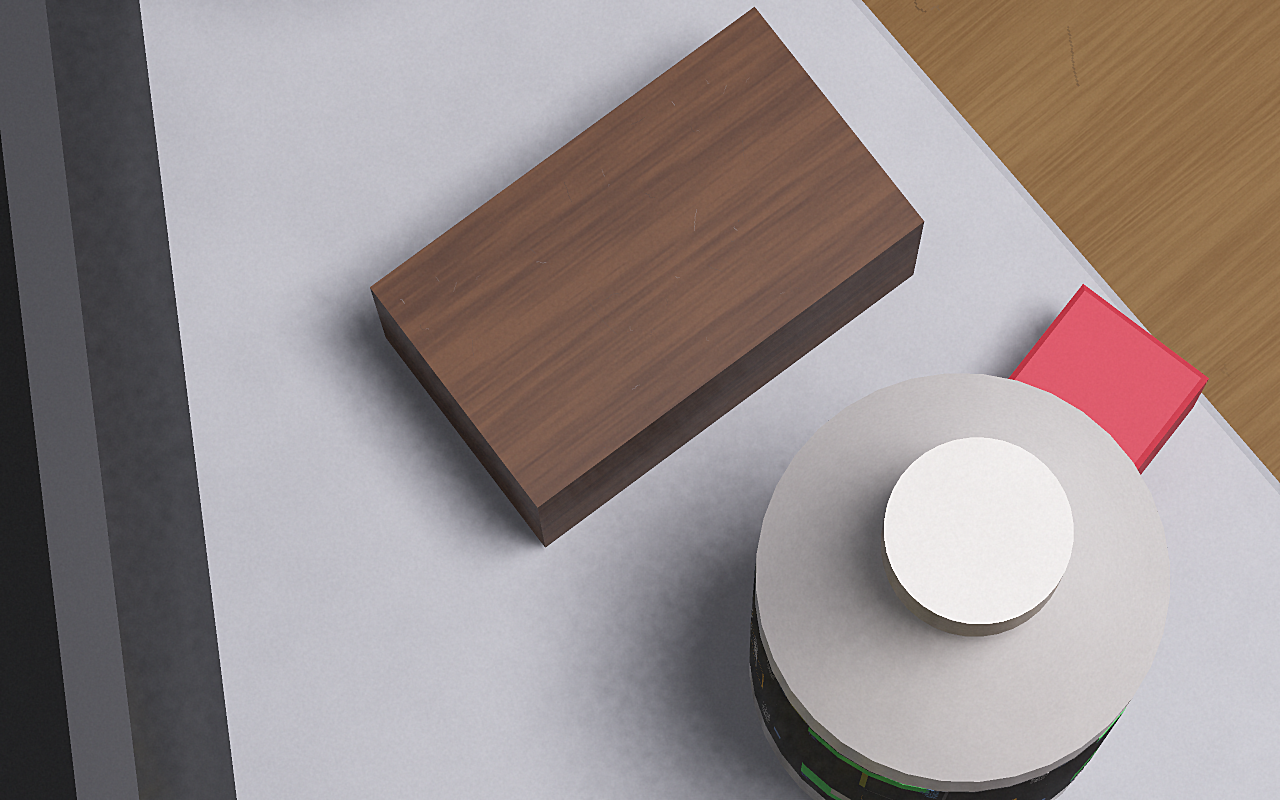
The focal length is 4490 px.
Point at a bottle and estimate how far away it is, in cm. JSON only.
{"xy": [953, 595], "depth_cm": 70.7}
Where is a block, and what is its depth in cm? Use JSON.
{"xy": [649, 276], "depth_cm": 82.1}
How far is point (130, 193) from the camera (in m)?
0.800
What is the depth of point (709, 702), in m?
0.847
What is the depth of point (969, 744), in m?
0.739
